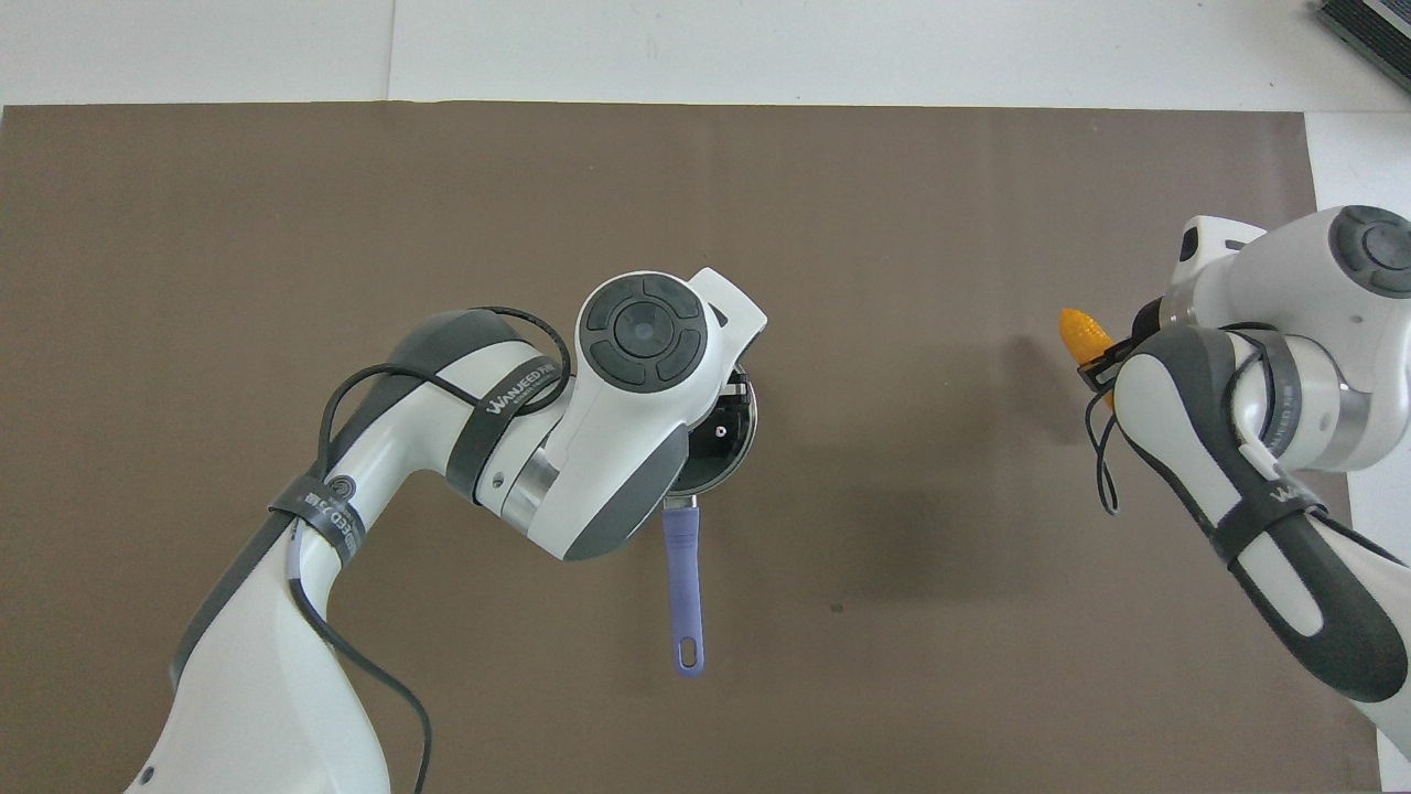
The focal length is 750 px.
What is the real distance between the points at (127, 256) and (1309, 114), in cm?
144.6
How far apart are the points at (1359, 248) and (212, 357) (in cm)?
106.9
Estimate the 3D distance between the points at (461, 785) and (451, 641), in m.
0.15
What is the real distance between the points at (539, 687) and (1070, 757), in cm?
58.8
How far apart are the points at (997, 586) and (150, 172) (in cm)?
112.2
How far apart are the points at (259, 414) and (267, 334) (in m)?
0.10
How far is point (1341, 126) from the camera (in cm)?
93.4
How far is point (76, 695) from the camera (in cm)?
81.9
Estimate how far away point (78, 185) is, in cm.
91.9
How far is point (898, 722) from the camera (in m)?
0.83
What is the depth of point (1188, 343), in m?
0.51
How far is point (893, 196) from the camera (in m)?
0.92
